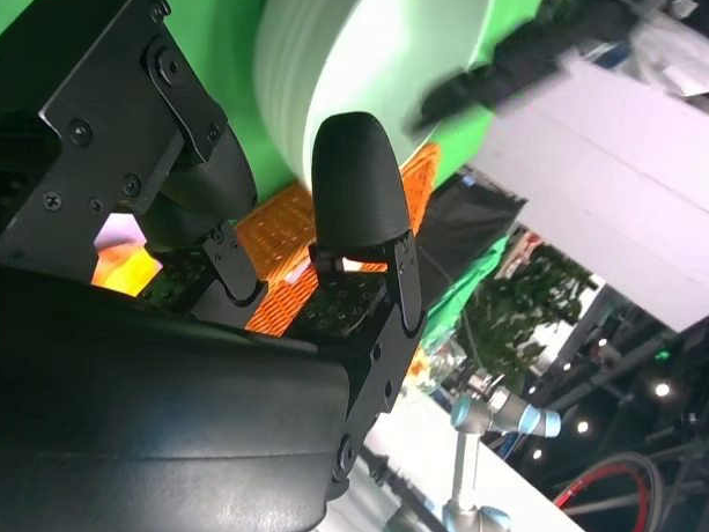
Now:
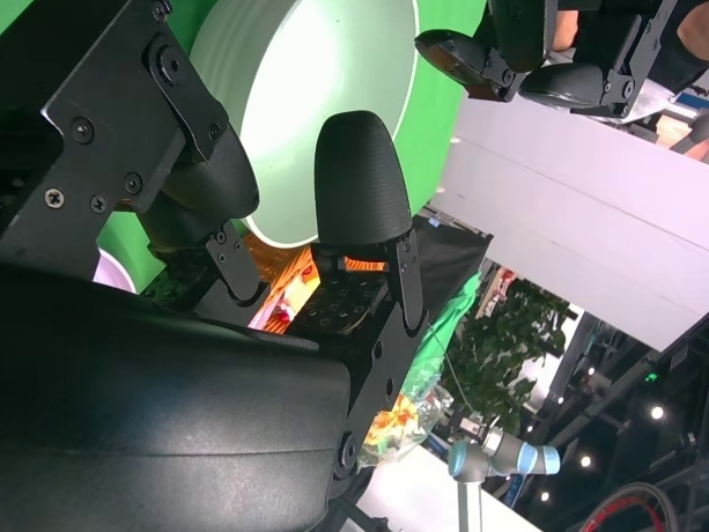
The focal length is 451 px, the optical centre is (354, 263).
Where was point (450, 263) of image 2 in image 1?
[479, 224]
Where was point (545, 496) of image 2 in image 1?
[537, 454]
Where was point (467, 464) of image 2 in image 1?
[470, 417]
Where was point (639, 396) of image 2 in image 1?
[646, 371]
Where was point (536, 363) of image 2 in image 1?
[548, 329]
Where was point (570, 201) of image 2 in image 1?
[611, 171]
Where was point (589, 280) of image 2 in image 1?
[617, 254]
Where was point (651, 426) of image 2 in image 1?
[654, 401]
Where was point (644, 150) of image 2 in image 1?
[701, 124]
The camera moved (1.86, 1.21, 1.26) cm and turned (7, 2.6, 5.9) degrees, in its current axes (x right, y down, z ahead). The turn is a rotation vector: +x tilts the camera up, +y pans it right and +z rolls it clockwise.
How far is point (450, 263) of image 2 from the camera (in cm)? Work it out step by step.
Same point in image 1: (479, 224)
Lens distortion: small
Corrected for the turn = (479, 224) rotated by (-7, -2.6, -5.9) degrees = (455, 268)
Disparity in x = 455 − 450 = 5 px, too small to triangulate
Depth by eye ≈ 124.7 cm
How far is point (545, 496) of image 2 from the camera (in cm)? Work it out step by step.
Same point in image 1: (537, 454)
Lens distortion: small
Corrected for the turn = (537, 454) rotated by (-7, -2.6, -5.9) degrees = (546, 498)
Disparity in y = 498 − 496 = 2 px, too small to triangulate
Depth by eye ≈ 482.4 cm
